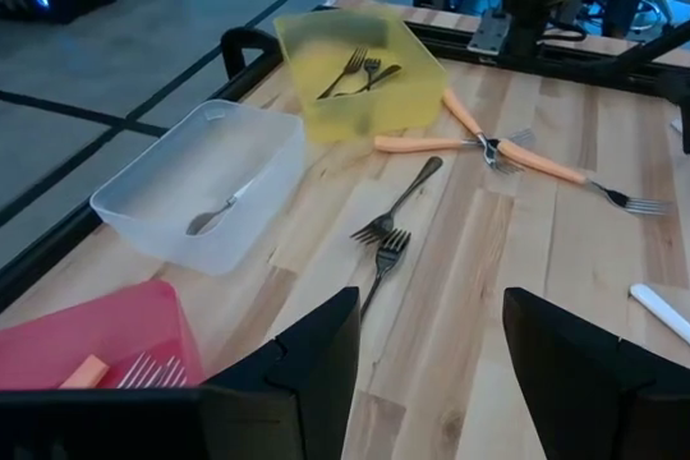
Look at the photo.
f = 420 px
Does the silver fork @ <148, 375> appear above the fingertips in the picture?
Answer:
no
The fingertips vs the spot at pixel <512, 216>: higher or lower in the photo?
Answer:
lower
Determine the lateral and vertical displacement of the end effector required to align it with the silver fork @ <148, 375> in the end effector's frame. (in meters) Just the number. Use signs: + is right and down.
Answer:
(-0.203, 0.157)
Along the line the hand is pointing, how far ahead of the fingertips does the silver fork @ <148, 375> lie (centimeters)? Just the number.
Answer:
16.6
